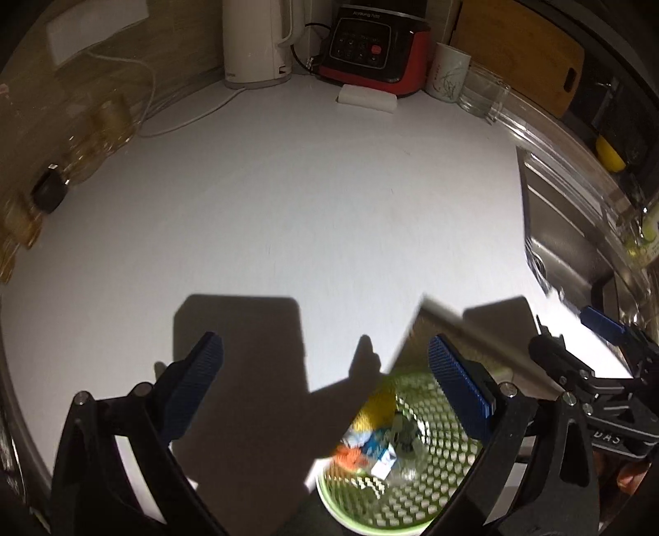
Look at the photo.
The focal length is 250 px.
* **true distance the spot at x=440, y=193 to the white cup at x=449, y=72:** 36.5 cm.
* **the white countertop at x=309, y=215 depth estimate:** 22.9 cm.
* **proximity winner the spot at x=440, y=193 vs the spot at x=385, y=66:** The spot at x=440, y=193.
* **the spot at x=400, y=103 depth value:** 38.7 cm.
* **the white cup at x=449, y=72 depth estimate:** 36.3 cm.
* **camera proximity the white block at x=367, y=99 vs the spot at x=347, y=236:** The spot at x=347, y=236.
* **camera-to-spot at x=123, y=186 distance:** 24.4 cm.
